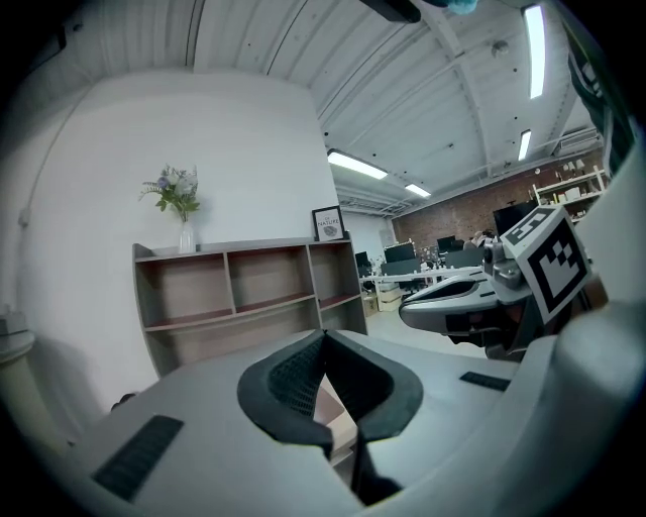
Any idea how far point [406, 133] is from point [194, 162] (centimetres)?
294 cm
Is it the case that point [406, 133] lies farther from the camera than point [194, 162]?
yes
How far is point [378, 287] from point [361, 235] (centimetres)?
202 cm
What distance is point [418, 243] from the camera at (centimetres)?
529 cm
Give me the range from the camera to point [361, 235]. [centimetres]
480 cm
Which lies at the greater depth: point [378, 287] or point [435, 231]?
point [435, 231]
